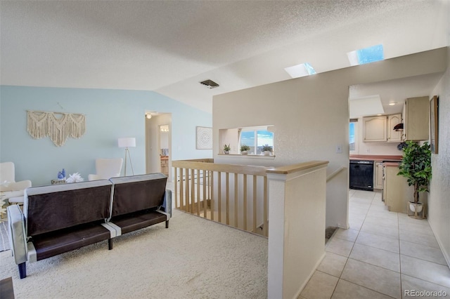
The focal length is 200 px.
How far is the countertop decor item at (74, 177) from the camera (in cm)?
361.1
